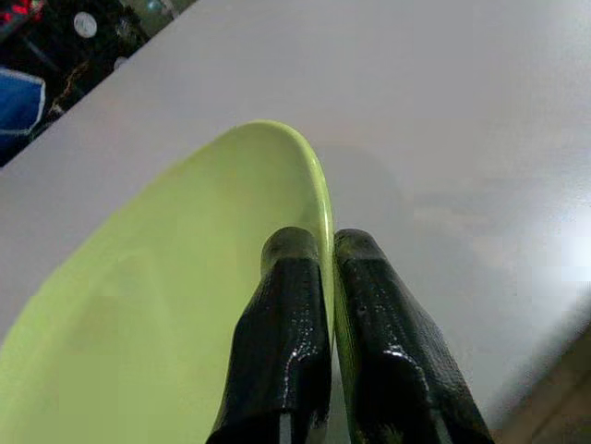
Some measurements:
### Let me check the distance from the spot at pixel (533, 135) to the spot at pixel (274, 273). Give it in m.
The vector from the spot at pixel (533, 135) to the spot at pixel (274, 273) has a length of 0.137 m.

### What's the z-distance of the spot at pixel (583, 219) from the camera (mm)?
The spot at pixel (583, 219) appears at a camera distance of 124 mm.

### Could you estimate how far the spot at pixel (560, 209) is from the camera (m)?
The range from the camera to the spot at pixel (560, 209) is 0.130 m.

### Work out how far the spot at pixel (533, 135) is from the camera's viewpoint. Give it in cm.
The spot at pixel (533, 135) has a depth from the camera of 15.3 cm.

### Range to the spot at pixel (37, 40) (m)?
The spot at pixel (37, 40) sits 0.852 m from the camera.

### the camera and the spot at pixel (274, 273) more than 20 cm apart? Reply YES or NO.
NO

